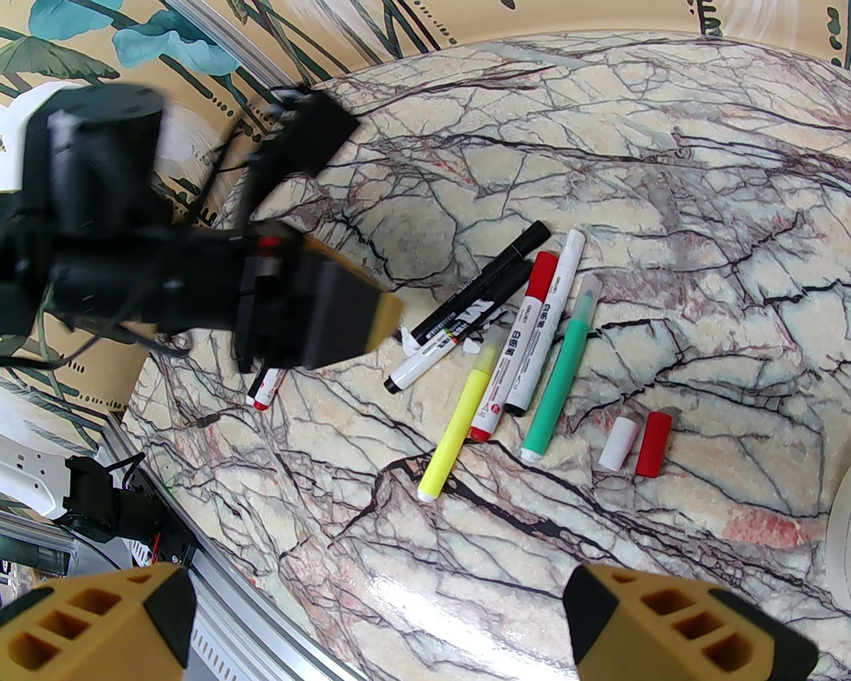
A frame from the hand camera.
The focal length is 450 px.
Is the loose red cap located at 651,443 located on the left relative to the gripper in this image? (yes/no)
No
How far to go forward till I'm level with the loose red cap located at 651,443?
11.2 centimetres
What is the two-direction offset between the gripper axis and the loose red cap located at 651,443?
15.3 centimetres right, 6.7 centimetres down
